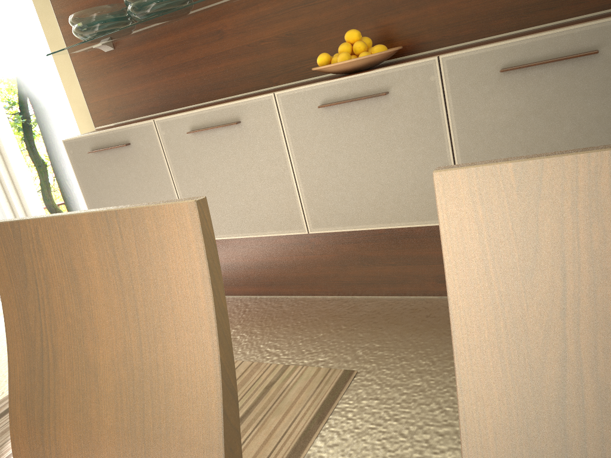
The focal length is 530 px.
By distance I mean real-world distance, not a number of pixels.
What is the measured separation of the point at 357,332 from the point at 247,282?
0.82 metres

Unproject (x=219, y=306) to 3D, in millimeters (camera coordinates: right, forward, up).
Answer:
(-85, 523, -77)

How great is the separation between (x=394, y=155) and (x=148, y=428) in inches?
57.1

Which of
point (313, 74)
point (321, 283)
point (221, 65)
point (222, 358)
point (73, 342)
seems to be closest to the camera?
point (222, 358)

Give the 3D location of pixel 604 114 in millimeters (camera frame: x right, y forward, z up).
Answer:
(859, 1523, 329)

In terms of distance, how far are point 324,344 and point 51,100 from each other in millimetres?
2293

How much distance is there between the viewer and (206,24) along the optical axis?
238 centimetres

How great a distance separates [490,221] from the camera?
0.38 metres

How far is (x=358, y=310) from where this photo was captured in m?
2.42

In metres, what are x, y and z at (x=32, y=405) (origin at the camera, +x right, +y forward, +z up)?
(-0.34, 0.66, -0.22)

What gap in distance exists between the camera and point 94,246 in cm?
58

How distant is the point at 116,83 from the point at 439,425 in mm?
2239

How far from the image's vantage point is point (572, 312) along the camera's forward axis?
369mm

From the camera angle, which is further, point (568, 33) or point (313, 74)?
point (313, 74)

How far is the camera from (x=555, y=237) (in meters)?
0.37

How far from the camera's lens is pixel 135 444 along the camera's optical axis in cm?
57

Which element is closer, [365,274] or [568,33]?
[568,33]

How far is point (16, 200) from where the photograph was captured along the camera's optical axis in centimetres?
368

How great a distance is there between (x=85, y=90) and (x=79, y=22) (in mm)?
591

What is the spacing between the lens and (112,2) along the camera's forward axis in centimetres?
256

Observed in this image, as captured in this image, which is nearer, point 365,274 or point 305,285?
point 365,274

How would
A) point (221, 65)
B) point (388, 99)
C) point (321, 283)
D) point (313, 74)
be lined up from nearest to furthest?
point (388, 99), point (313, 74), point (221, 65), point (321, 283)

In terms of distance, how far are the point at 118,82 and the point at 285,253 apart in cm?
123
